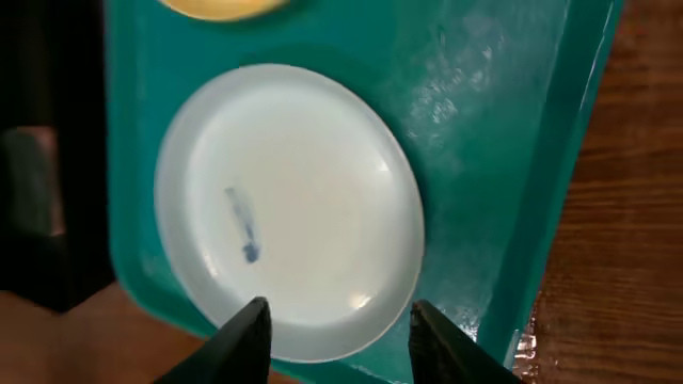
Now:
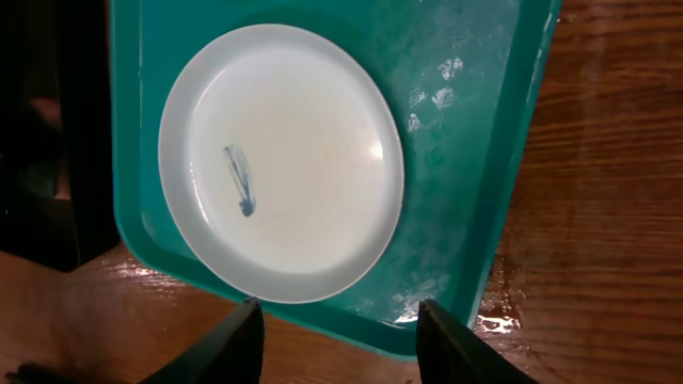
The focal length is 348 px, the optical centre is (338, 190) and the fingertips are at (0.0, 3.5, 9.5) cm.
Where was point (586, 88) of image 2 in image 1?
[634, 144]
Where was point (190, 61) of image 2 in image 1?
[187, 97]
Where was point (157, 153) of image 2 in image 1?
[154, 192]
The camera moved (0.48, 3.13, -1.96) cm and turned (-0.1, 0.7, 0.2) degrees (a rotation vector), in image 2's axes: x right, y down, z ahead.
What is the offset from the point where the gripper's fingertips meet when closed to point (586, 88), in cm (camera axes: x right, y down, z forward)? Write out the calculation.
Same point in image 1: (634, 144)
Lens distortion: small
Without the rotation = (634, 144) rotated by (0.1, -0.7, -0.2) degrees = (627, 143)
Parallax in y = 143 - 88 = 55 px
Pixels from centre = 143 - 190 = -47 px
Depth = (focal length * move down - pixels from centre * move ahead) / parallax = (348 * 3.13 - (-47) * (-1.96)) / 55 = (1089.24 - 92.12) / 55 = 997.12 / 55 = 18.1 cm
Right of the camera: about 13.1 cm
Down from the camera: about -5.4 cm
From the fingertips = (right, down, depth) - fingertips = (13.1, -5.4, 18.1) - (0.0, 3.5, 9.5) = (13.1, -8.9, 8.6) cm
Would closing now pinch that exact spot? no
